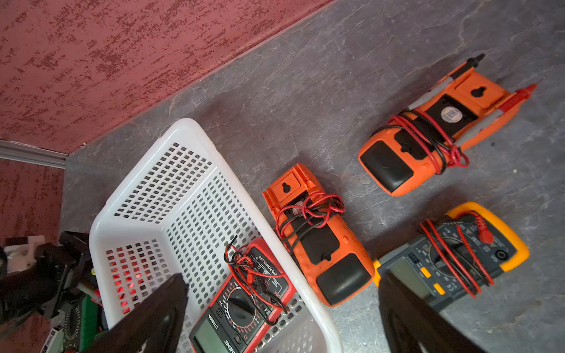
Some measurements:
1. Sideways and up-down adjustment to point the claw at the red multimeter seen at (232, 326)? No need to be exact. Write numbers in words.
seven centimetres to the left, then twenty-one centimetres down
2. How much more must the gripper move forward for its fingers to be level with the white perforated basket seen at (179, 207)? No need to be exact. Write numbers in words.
twenty-six centimetres
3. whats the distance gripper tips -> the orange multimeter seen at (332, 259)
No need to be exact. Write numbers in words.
sixteen centimetres
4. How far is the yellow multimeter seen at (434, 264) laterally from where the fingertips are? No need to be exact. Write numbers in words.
seventeen centimetres to the right
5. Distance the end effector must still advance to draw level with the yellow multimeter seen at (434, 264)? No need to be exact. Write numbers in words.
nine centimetres
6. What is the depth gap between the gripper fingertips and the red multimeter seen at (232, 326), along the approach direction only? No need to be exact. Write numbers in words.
nine centimetres
